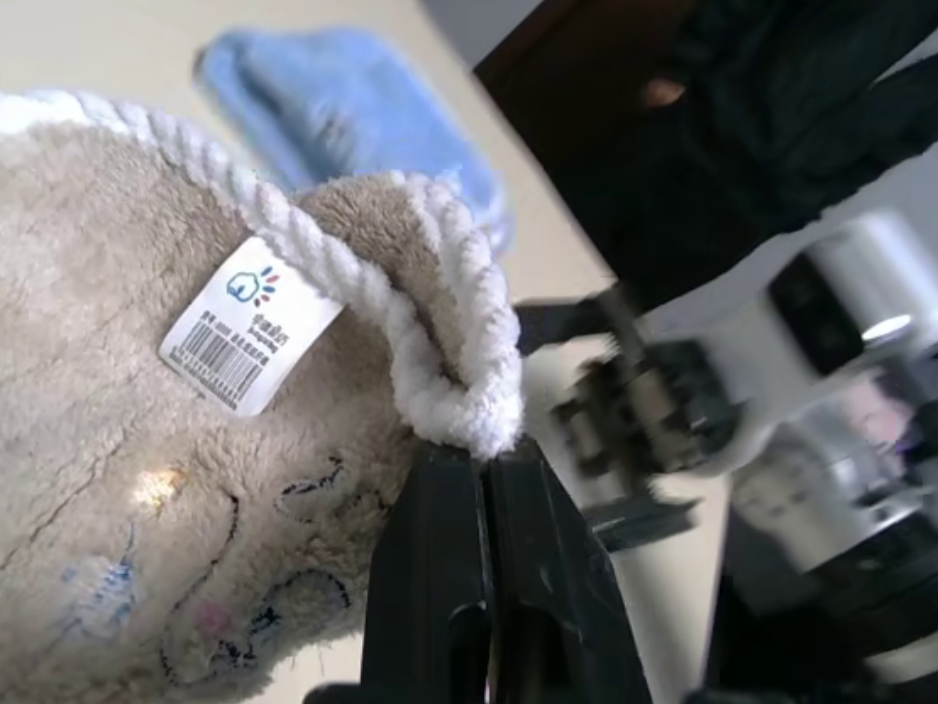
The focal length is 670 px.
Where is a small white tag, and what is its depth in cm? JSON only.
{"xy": [251, 324], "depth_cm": 13.9}
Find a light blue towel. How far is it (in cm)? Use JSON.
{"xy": [327, 104], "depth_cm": 32.4}
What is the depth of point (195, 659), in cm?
12.4
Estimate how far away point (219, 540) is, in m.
0.13
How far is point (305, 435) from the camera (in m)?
0.14
